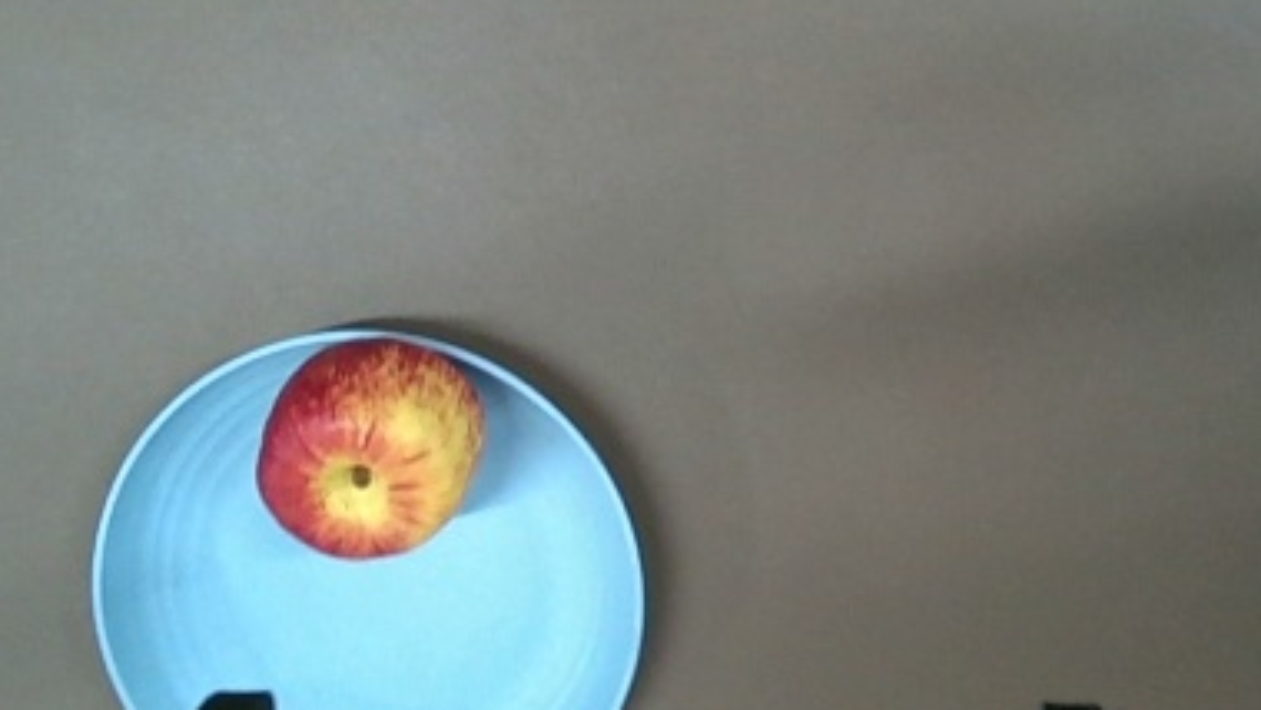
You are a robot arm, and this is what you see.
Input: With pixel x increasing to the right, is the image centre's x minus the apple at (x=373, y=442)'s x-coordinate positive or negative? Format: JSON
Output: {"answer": "positive"}
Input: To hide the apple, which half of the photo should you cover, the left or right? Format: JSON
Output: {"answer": "left"}
